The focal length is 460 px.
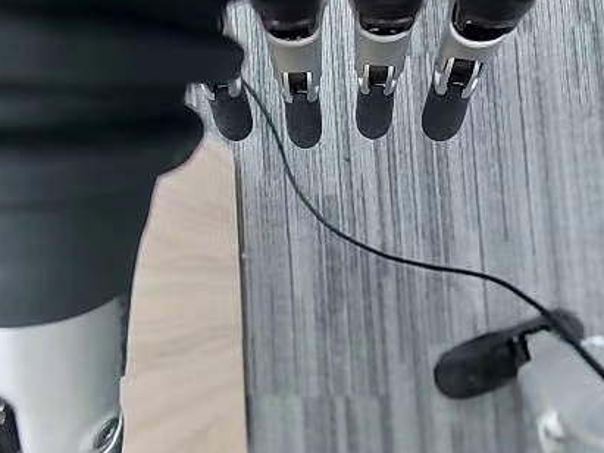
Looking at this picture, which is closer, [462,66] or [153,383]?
[462,66]

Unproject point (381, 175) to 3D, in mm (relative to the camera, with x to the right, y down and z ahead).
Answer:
(106, -69, 636)

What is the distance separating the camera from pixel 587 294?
566 millimetres

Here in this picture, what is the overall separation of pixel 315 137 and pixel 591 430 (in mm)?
285

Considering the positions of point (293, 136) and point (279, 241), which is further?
point (279, 241)

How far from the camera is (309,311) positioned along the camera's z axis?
0.65m

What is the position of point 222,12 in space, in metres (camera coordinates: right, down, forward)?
(-0.011, -0.029, 0.065)

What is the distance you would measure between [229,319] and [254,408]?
13.6 centimetres

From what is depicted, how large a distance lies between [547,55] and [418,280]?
321 mm

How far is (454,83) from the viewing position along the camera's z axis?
0.15 m

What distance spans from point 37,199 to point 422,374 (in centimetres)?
61.3

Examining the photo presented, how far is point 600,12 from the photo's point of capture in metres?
0.60

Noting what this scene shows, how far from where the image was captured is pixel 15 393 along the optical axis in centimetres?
6.1

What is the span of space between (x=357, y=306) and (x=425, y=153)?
0.22 meters

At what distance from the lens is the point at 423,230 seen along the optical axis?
61.7cm

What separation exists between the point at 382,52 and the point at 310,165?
0.52 m

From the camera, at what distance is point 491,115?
0.61m

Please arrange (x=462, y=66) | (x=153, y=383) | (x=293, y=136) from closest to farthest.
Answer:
(x=462, y=66) < (x=293, y=136) < (x=153, y=383)

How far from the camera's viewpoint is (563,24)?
60.4cm

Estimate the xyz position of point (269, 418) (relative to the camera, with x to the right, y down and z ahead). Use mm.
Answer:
(-46, 270, 646)

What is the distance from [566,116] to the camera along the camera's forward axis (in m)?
0.59

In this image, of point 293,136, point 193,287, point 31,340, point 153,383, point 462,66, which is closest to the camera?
point 31,340
